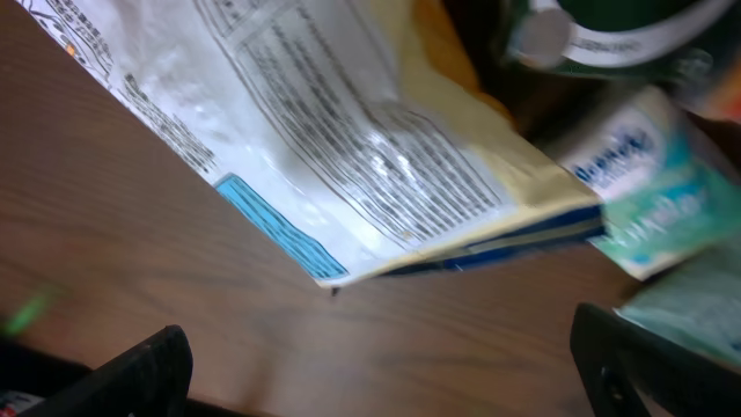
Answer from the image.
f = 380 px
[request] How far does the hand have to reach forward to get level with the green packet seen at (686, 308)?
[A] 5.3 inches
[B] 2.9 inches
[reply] B
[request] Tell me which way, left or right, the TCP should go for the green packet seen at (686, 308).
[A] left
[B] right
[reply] B
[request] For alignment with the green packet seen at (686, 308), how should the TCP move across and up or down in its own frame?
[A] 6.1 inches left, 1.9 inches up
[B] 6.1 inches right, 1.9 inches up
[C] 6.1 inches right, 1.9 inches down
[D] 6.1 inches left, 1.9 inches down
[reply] C
